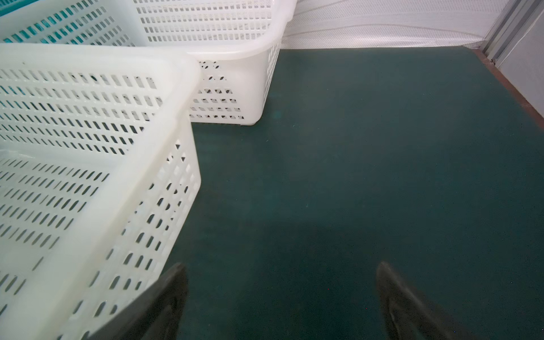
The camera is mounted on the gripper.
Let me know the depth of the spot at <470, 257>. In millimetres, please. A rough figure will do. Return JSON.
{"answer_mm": 144}

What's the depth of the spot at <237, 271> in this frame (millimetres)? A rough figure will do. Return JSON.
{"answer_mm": 145}

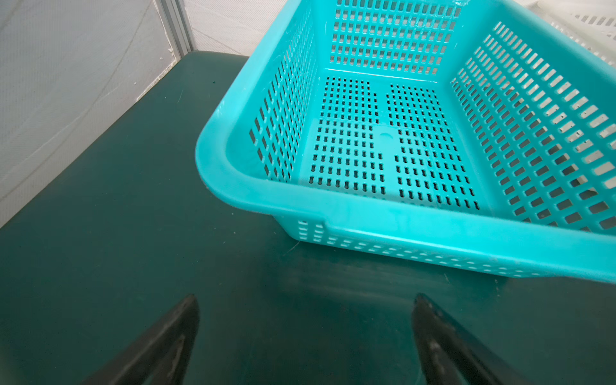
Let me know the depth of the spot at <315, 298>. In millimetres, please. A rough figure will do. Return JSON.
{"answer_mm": 159}

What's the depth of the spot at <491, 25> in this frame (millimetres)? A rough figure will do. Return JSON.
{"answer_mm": 269}

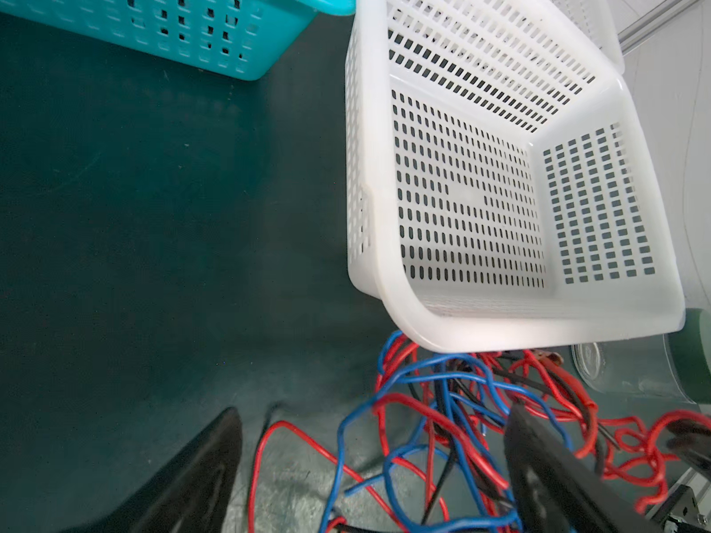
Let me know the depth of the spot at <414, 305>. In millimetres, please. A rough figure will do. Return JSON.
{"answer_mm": 119}

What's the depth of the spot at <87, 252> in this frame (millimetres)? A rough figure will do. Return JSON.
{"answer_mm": 160}

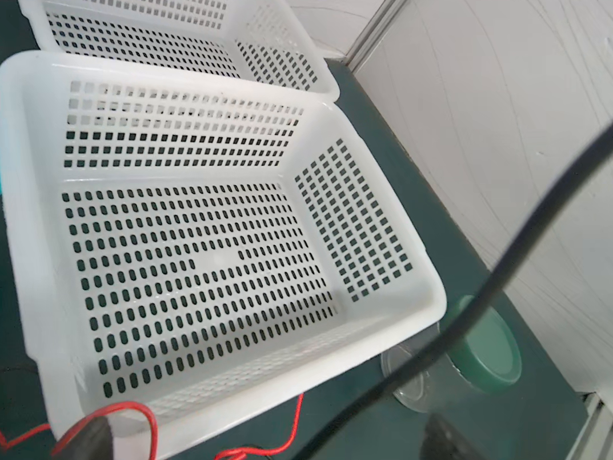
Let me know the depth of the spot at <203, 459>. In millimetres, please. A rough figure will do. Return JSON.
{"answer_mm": 288}

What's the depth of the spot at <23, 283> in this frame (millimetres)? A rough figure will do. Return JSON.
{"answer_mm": 181}

